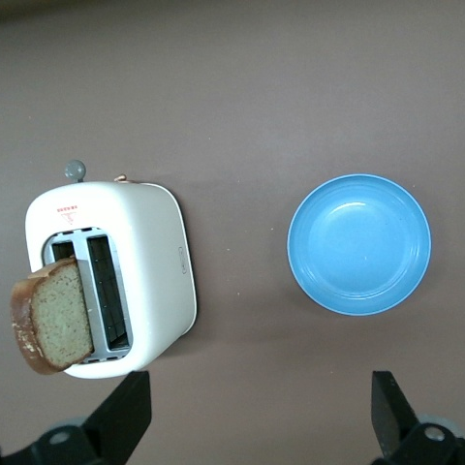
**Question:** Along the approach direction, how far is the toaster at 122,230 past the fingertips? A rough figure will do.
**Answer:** 24 centimeters

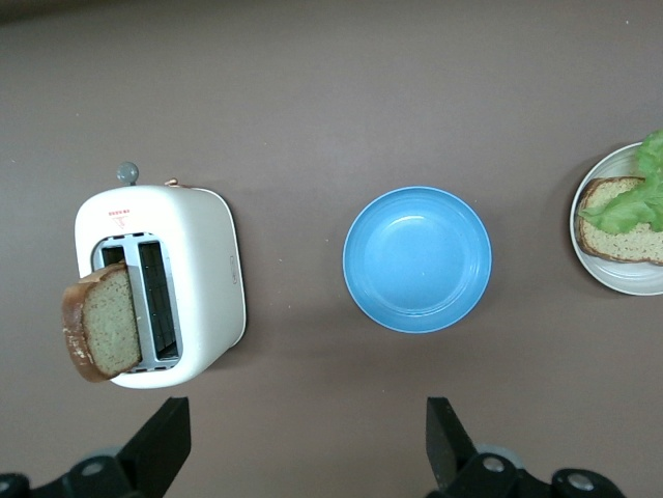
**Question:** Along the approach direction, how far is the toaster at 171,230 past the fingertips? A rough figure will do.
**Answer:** 26 centimeters

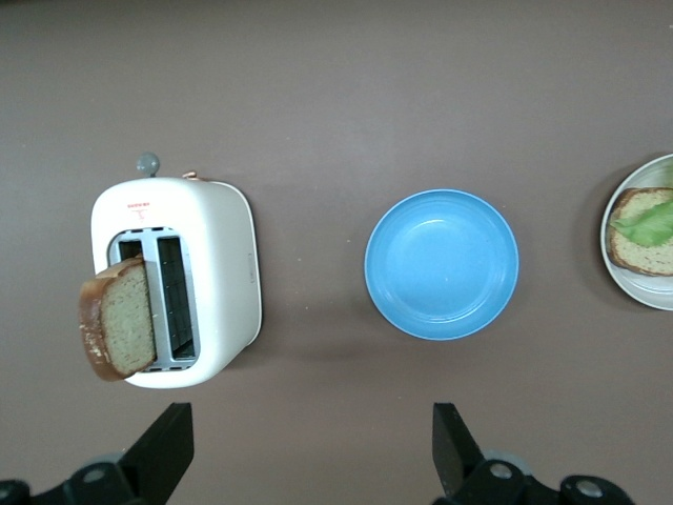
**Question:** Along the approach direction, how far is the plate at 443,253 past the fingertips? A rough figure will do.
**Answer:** 38 centimeters

